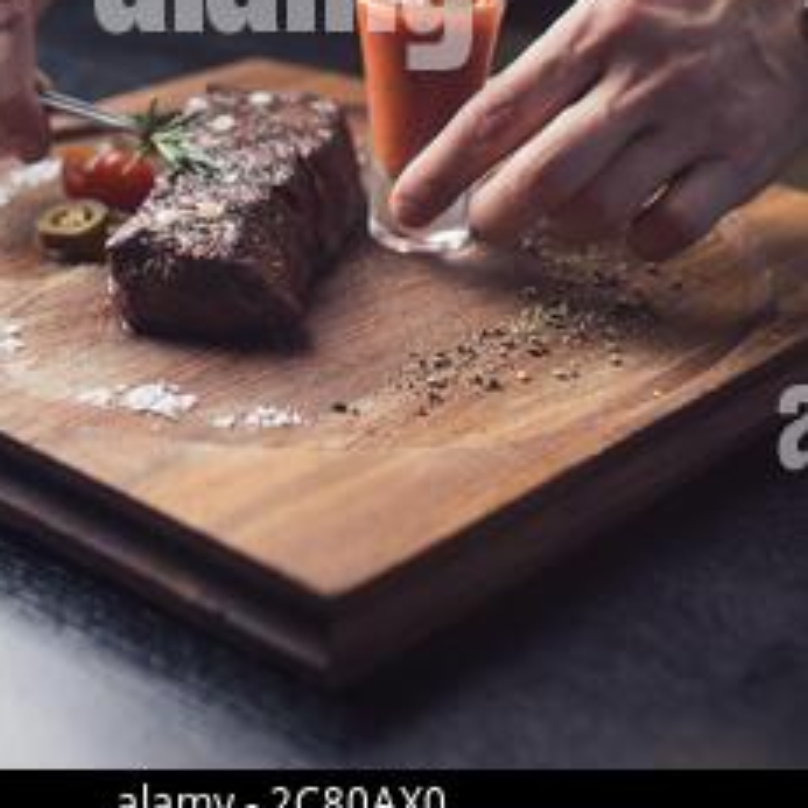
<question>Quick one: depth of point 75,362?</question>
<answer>103.3 cm</answer>
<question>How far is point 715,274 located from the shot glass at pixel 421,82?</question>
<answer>12.5 cm</answer>
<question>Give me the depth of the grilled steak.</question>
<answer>106.7 cm</answer>
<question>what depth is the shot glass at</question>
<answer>112.7 cm</answer>
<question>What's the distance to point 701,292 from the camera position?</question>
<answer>107.9 cm</answer>
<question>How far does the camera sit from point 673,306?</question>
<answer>106.9 cm</answer>
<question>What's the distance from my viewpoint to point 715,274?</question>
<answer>109.3 cm</answer>
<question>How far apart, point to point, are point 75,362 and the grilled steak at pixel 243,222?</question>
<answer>7.8 cm</answer>
